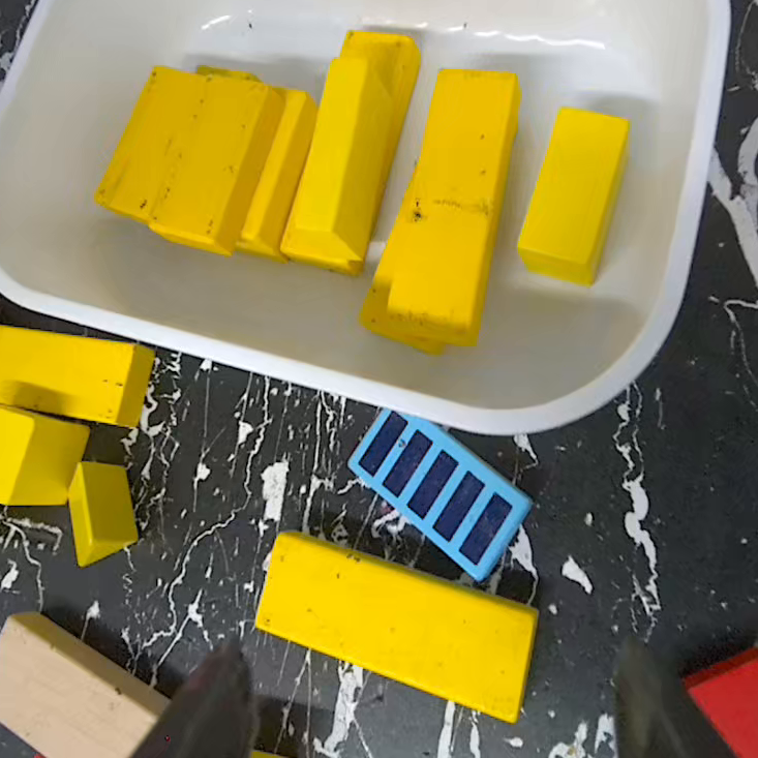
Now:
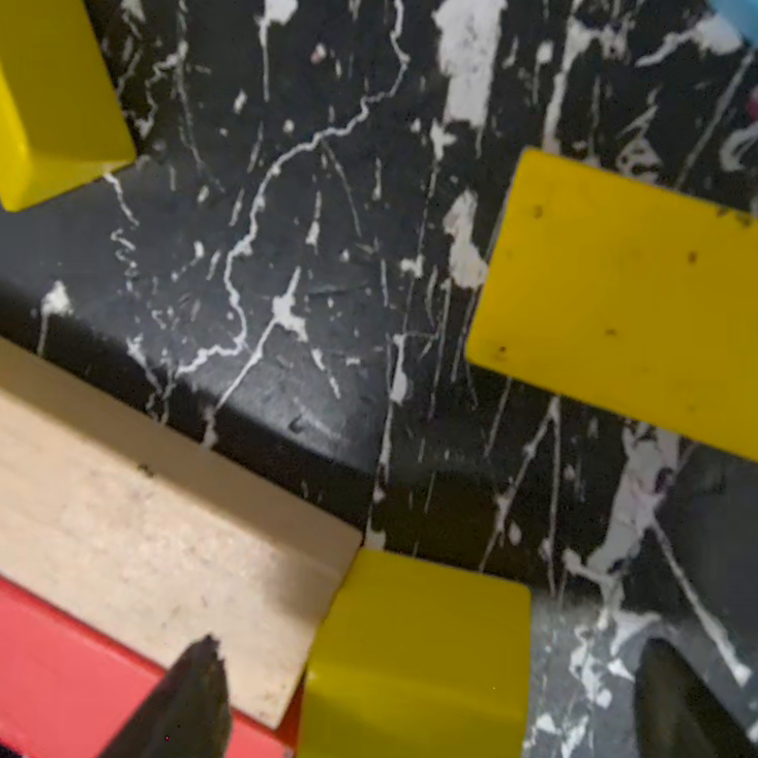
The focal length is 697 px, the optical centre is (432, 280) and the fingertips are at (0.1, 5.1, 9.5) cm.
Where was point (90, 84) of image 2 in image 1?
[123, 507]
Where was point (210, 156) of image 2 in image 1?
[169, 538]
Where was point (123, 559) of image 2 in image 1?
[101, 743]
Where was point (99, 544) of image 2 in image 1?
[91, 734]
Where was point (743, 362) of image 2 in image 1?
[359, 621]
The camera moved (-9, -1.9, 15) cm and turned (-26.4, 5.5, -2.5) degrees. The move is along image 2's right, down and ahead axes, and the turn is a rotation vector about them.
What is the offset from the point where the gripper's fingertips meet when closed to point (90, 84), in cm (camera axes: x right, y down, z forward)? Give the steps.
Match in image 1: (123, 507)
Lens distortion: small, but non-square pixels can throw off triangulation
Depth by eye ≈ 10.9 cm
Right of the camera ≈ -5.4 cm
Down from the camera ≈ -2.9 cm
From the fingertips = (right, down, depth) - fingertips = (-5.4, -2.9, 10.9) - (0.1, 5.1, 9.5) = (-5.5, -8.0, 1.4) cm
Between the fingers? no
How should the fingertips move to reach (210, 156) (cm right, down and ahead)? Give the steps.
Match in image 1: (169, 538)
Lens distortion: small
Corrected for the turn = (169, 538) rotated by (26.4, -5.5, 2.5) degrees = (102, 196)
Shift in x = 102 - 210 = -108 px
Pixels from centre = 102 - 432 = -330 px
Depth = (focal length × move right - pixels from centre × move ahead) / shift = (697 × (-9) - (-330) × 15) / (-108) = (-6273 - (-4950)) / (-108) = -1323 / (-108) = 12.2 cm
Right of the camera ≈ -3.9 cm
Down from the camera ≈ -2.0 cm
From the fingertips = (right, down, depth) - fingertips = (-3.9, -2.0, 12.2) - (0.1, 5.1, 9.5) = (-4.0, -7.1, 2.7) cm
Between the fingers? no
